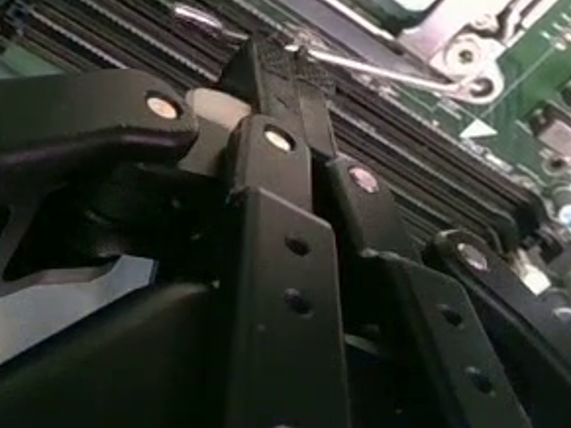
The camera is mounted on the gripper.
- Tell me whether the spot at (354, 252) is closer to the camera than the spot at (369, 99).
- Yes
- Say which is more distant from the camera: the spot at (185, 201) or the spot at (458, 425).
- The spot at (185, 201)
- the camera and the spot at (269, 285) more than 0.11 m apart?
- No
